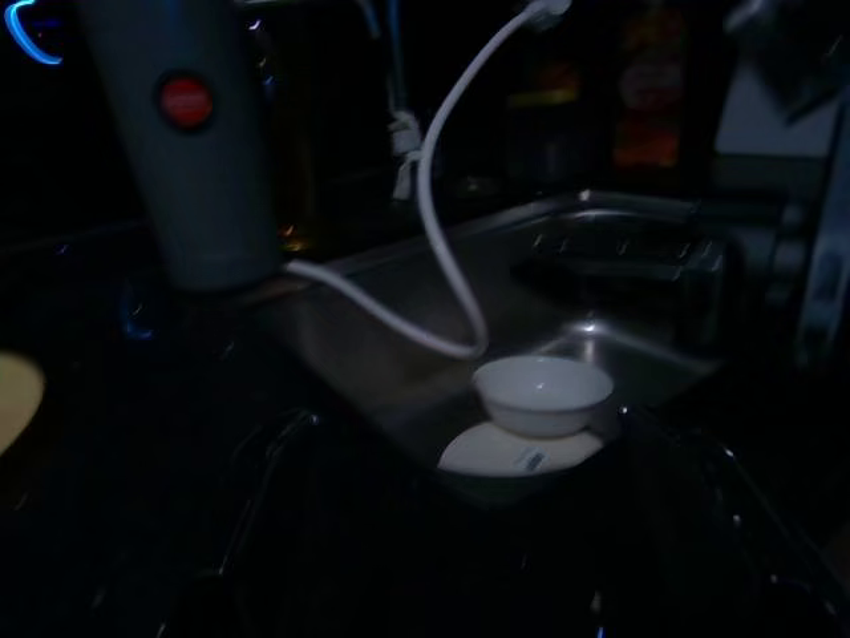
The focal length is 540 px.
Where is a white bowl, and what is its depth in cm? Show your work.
Position in the image: (521, 404)
Edges: (481, 396), (607, 396)
Apparent size = 607 − 481 = 126 px
Real size ≈ 13.4 cm
Depth = focal length × real size ÷ apparent size = 540 × 13.4 ÷ 126 = 57.4 cm
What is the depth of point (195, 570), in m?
0.065
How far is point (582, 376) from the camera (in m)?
0.608
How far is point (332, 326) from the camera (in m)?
0.548
